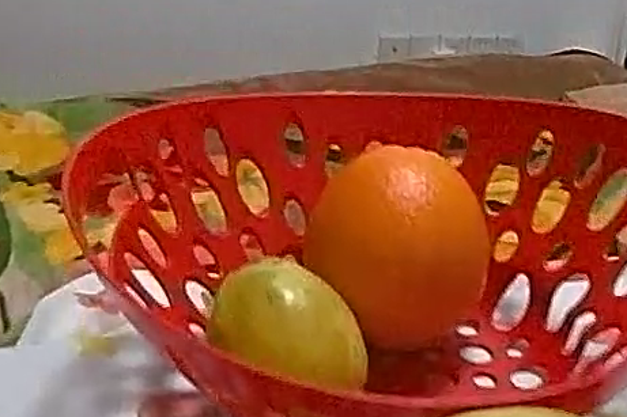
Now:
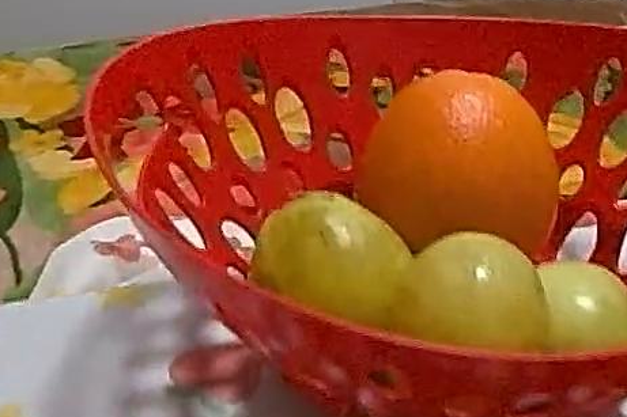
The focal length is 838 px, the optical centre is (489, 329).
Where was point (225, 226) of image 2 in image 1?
[188, 285]
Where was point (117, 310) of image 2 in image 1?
[92, 359]
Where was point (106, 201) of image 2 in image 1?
[84, 259]
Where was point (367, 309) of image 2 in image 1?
[306, 365]
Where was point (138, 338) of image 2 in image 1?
[109, 385]
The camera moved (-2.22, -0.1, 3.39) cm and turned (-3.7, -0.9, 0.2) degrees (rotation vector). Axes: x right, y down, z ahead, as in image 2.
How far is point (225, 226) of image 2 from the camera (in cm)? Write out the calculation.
Match in image 1: (188, 285)
Lens distortion: too large to triangulate
Depth by eye ≈ 30.3 cm
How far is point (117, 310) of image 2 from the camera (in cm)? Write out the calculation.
Match in image 1: (92, 359)
Lens distortion: too large to triangulate
Depth by eye ≈ 31.4 cm
